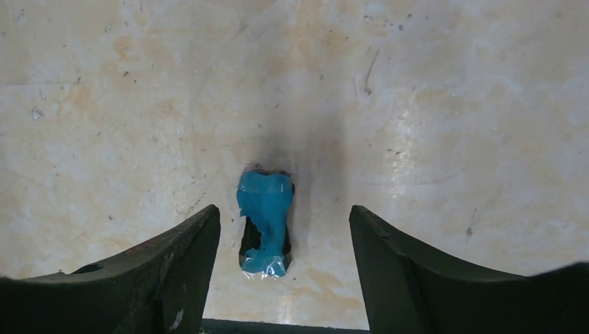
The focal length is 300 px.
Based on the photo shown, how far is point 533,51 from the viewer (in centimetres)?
17.4

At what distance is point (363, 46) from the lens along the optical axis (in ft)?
0.600

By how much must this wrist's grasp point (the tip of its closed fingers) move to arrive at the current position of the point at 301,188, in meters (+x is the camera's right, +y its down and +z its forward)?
(0.009, -0.007, 0.060)

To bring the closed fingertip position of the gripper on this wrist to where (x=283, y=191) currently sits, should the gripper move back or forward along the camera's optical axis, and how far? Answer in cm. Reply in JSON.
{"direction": "forward", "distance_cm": 3.7}

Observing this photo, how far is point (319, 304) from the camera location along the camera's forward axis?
0.230 meters

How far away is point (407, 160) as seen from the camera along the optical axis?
19.7 cm

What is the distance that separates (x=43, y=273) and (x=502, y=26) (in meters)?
0.382

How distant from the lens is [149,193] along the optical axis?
22.1 centimetres

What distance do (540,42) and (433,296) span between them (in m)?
0.187

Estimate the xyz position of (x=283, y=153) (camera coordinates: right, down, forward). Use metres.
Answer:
(-0.007, -0.011, 0.204)

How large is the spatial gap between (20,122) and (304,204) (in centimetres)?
21.6

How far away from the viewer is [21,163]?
0.226 metres

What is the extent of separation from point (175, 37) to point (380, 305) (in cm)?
19.1

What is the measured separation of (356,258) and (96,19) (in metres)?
0.217

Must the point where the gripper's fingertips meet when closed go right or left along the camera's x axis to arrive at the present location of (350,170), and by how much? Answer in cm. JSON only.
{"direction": "right", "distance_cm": 4.1}

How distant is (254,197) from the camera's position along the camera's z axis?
0.188m

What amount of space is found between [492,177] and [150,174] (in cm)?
23.5

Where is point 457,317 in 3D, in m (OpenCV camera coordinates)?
(0.031, 0.028, 0.057)

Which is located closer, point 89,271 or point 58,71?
point 89,271

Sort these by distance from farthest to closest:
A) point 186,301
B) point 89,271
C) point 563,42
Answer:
point 563,42
point 186,301
point 89,271

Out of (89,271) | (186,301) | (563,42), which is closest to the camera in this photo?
(89,271)

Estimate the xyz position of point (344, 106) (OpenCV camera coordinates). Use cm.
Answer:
(3.2, -4.0, 19.2)

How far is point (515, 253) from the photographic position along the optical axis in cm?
20.5

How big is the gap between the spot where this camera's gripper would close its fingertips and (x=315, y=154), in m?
0.064

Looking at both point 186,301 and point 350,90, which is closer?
point 186,301

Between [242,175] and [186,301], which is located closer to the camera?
[186,301]

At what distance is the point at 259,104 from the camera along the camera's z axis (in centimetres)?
19.8
